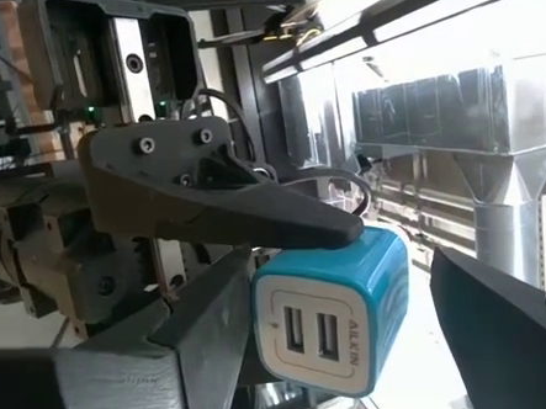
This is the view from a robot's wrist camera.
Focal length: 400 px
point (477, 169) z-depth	187.1 centimeters.
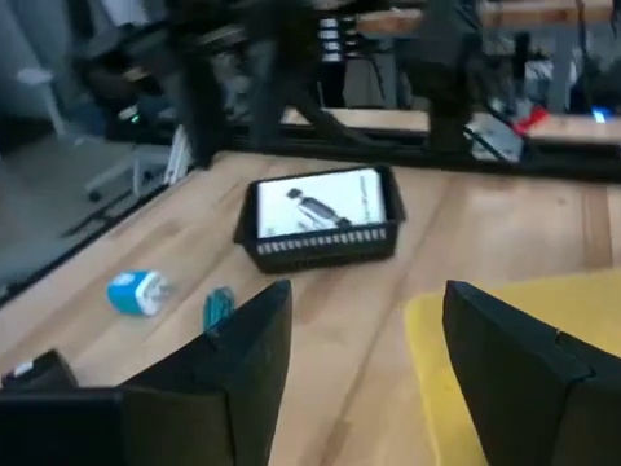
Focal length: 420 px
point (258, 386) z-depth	7.6 centimeters.
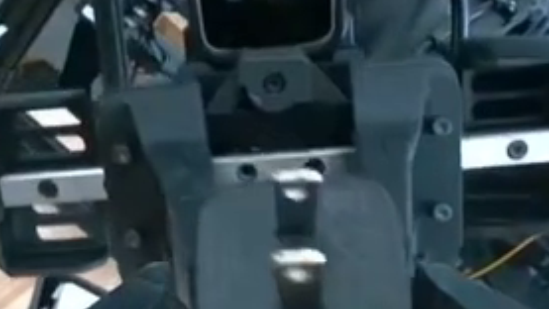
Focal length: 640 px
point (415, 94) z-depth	17.0 centimeters.
